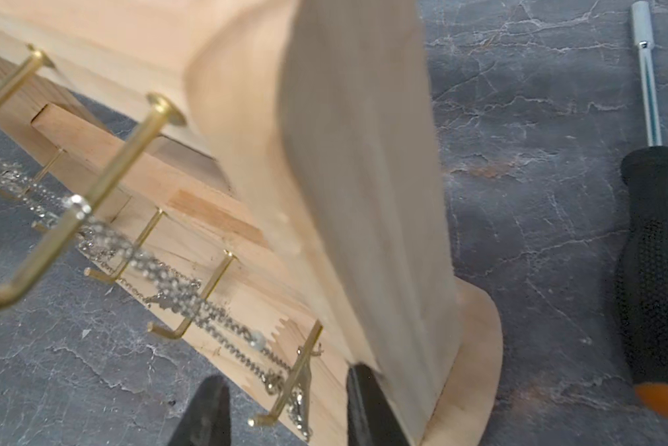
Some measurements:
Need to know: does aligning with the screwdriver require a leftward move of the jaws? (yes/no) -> no
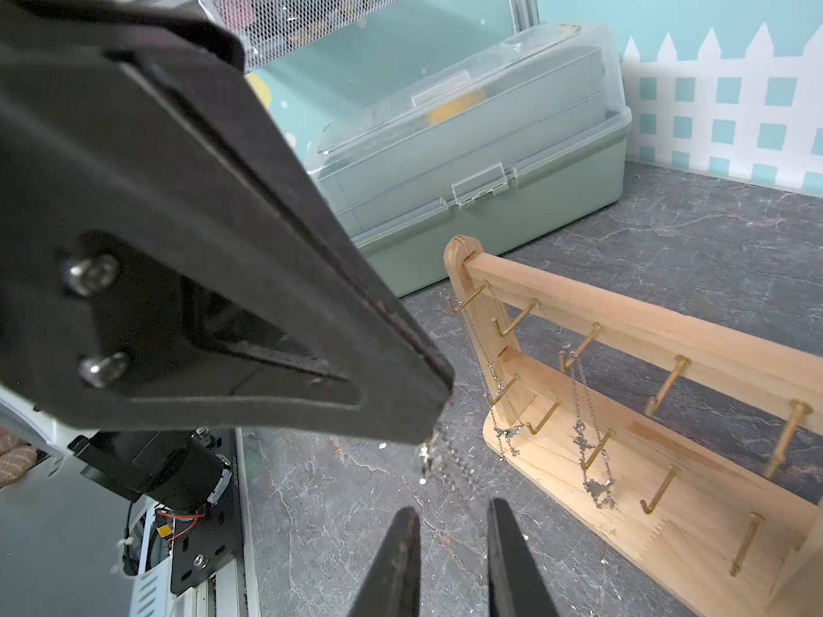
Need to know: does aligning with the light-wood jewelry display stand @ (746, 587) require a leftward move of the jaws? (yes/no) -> no
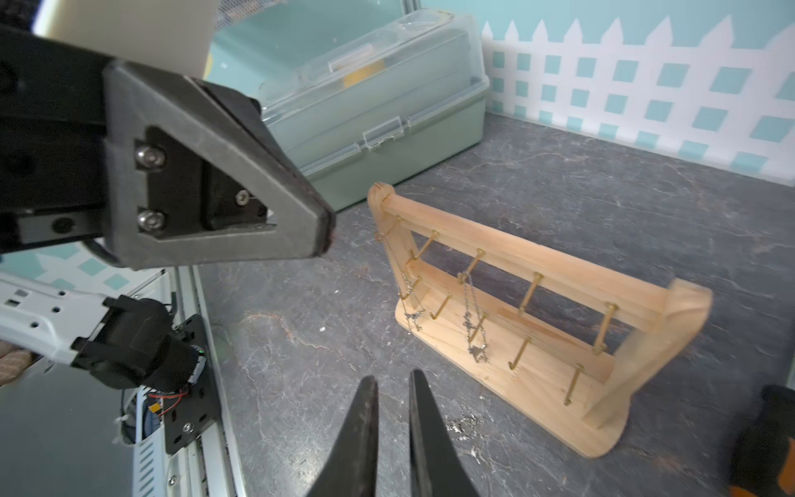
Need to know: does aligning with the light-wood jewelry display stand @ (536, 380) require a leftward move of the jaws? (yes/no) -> no
